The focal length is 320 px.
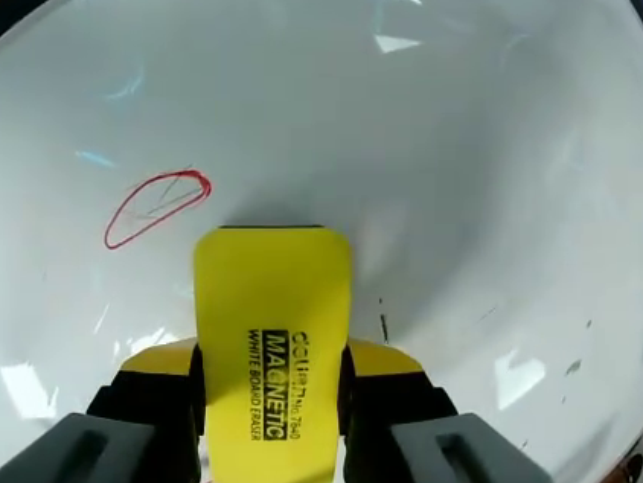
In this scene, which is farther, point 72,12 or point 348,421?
point 72,12

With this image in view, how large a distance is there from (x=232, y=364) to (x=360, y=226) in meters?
0.07

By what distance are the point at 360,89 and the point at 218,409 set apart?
132mm

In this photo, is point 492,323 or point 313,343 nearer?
point 313,343

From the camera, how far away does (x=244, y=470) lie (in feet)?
0.30

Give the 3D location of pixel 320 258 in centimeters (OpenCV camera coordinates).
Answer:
(0.0, 0.5, 9.1)

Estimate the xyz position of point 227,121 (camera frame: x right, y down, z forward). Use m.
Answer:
(-0.037, -0.048, 0.119)

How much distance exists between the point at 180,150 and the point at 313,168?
0.06m

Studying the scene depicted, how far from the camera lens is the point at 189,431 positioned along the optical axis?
0.06 meters

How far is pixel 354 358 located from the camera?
9.0cm

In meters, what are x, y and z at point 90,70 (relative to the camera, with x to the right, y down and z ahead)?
(-0.111, -0.082, 0.110)

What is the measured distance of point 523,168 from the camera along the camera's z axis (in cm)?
13.3

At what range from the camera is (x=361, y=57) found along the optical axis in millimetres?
123

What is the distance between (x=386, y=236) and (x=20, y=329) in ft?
0.64

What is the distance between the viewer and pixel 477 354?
0.442 feet

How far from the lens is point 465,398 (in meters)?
0.14

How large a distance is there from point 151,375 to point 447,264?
0.383 ft

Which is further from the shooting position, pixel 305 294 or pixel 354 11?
pixel 354 11

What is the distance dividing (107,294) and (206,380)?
68 mm

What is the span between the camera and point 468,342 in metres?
0.13

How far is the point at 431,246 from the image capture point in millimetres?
129
